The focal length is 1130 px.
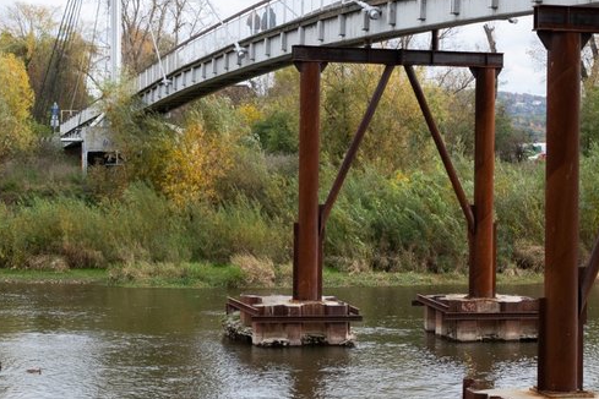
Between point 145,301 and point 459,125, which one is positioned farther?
point 459,125

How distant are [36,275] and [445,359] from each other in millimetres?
12691

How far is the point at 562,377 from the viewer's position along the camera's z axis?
33.9 feet

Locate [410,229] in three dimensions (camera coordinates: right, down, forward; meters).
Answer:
(2.62, 0.70, 26.55)

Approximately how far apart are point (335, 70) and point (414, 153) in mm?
3623

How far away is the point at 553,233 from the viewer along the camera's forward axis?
407 inches

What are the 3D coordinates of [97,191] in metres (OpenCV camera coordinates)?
(-6.26, -0.25, 35.00)

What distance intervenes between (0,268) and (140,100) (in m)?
9.36

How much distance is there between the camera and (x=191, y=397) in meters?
13.3

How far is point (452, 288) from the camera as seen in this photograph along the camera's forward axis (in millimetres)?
24533

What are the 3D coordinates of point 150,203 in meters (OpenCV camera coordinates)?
(-3.80, 0.10, 28.76)

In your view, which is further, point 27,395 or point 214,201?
point 214,201

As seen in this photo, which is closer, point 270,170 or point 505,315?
point 505,315

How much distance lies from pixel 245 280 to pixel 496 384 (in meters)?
11.6

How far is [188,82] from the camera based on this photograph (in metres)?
30.4

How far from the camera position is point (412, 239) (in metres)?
26.6

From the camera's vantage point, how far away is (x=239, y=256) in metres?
25.9

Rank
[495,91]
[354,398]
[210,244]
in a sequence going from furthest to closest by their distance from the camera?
[210,244]
[495,91]
[354,398]

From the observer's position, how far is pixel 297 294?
16821mm

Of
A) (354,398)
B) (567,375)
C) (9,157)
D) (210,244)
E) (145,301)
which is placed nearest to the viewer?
(567,375)

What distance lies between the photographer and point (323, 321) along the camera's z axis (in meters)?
16.5

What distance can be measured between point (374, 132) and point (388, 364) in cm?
1890

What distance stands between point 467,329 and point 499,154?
2810 cm
